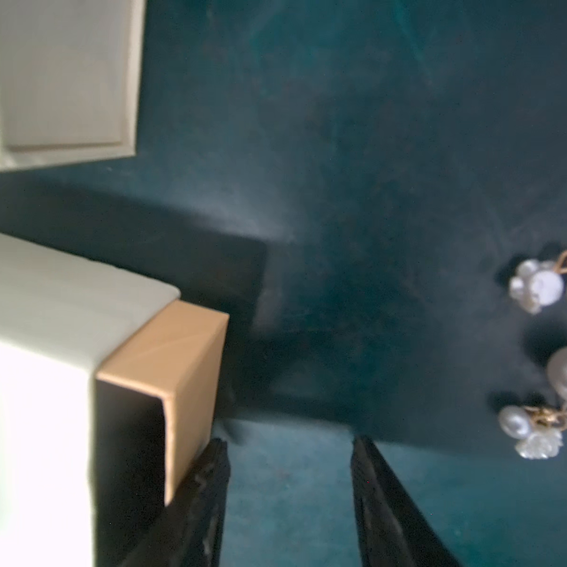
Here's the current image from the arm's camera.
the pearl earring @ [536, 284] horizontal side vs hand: right
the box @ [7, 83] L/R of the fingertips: left
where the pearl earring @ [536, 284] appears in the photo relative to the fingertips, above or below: above
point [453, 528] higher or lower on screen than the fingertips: lower
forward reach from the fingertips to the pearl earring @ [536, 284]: 6 millimeters
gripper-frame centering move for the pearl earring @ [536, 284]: right by 62 millimeters, then up by 53 millimeters
